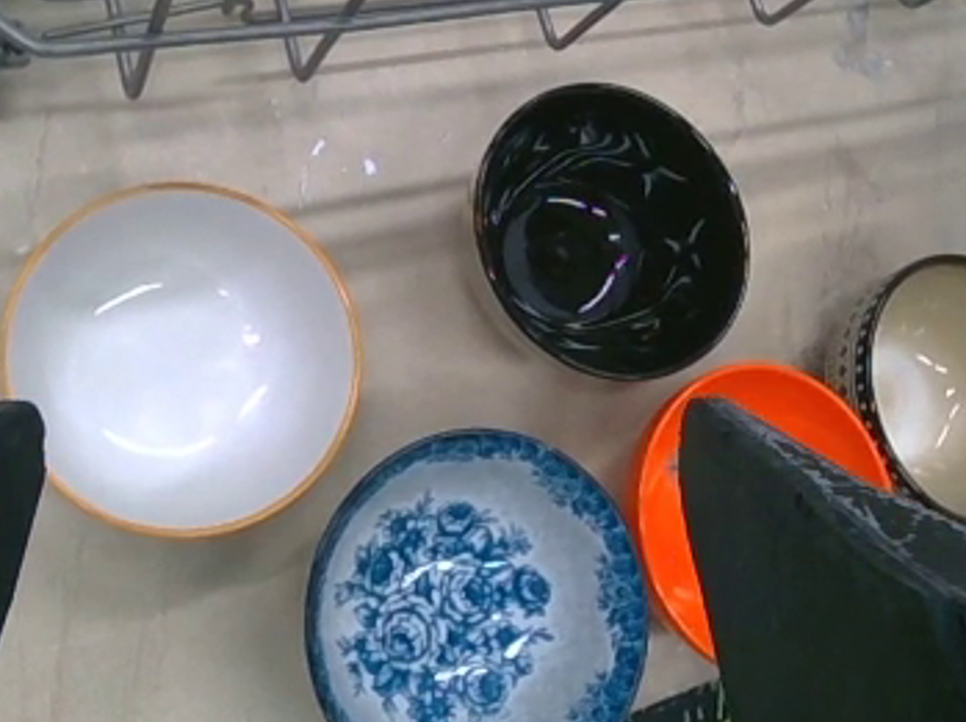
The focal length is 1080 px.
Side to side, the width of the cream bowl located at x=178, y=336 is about 0.111 m.
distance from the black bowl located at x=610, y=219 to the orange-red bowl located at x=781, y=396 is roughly 0.096 m
